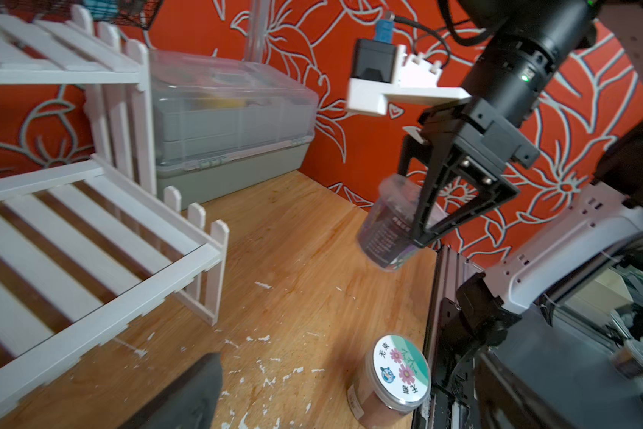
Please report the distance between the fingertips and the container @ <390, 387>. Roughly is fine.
Something like 10 inches.
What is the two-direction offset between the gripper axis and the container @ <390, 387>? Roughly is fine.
You'd move 2 inches right and 8 inches down.
